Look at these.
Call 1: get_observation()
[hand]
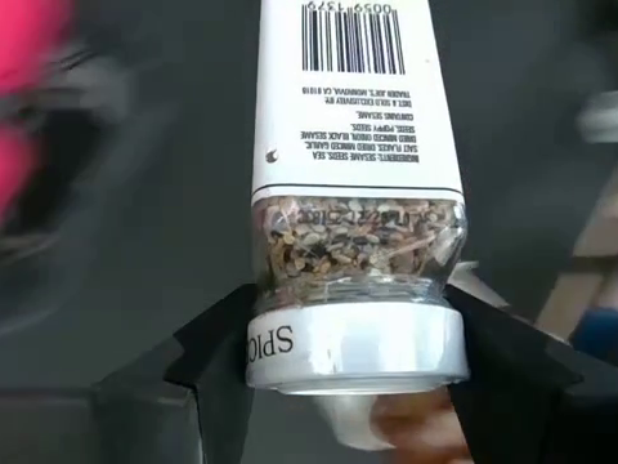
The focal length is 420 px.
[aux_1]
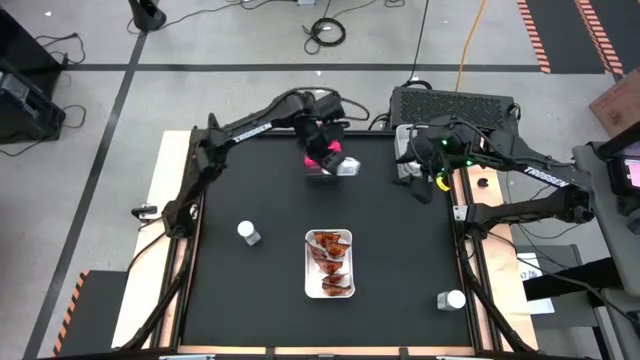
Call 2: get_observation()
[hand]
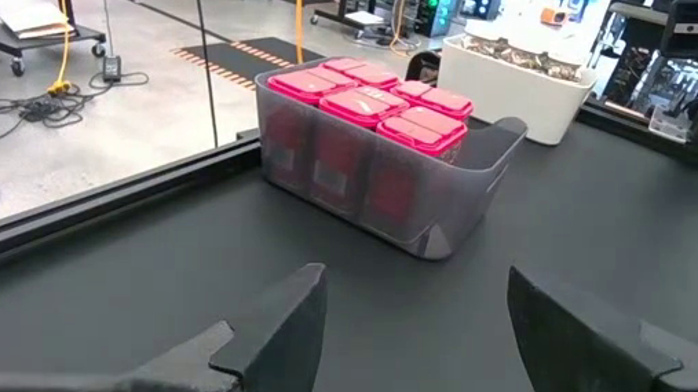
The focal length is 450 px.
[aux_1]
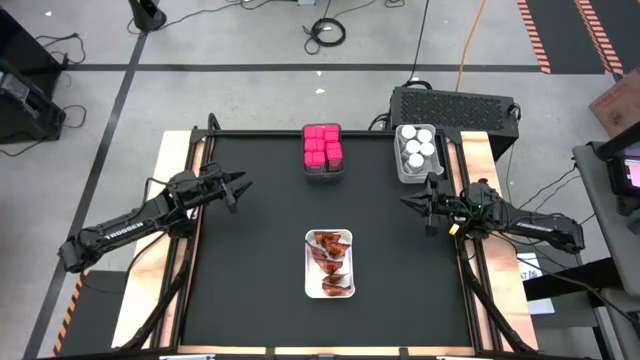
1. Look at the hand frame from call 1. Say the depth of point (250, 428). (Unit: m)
0.337 meters
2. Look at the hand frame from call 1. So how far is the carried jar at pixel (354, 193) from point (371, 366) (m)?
0.032 meters
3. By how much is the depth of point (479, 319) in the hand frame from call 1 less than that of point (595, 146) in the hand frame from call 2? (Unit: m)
0.499 meters
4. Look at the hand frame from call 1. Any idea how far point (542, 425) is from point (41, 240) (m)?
0.261 meters
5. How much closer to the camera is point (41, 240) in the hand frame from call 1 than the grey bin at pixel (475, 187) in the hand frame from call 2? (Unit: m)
0.043 meters
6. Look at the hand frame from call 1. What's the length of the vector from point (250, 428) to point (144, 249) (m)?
0.173 meters
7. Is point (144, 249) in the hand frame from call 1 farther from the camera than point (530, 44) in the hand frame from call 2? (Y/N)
N
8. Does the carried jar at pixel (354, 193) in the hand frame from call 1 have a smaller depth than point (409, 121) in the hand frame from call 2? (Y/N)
Y
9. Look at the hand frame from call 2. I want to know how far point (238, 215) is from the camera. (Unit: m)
0.335 meters
